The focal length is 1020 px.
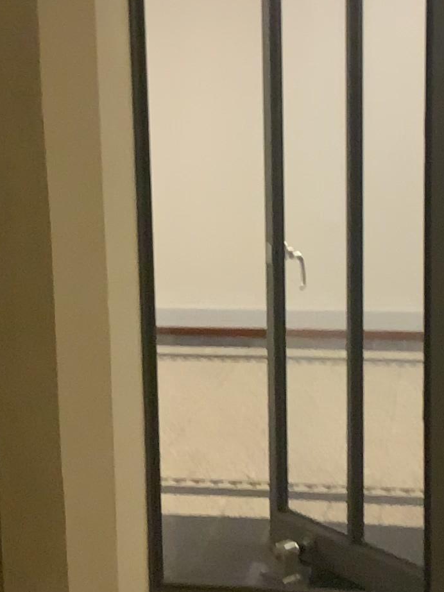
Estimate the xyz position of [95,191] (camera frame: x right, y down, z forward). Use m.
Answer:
(-0.32, -0.27, 2.60)

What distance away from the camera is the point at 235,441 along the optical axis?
4294 millimetres

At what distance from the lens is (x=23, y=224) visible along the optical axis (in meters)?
2.54

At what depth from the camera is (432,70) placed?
2.58 m

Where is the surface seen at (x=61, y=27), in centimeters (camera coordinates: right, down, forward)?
(-39, -66, 251)

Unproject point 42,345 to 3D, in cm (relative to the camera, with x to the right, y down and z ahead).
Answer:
(-45, 12, 259)

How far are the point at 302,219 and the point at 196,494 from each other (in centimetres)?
126

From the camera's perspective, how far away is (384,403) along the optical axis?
413 centimetres

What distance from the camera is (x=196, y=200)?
2.91 m

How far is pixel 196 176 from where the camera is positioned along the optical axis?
290 cm

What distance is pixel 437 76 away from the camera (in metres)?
2.58

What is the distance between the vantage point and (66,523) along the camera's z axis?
2.68 metres

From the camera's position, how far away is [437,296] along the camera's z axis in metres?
2.74
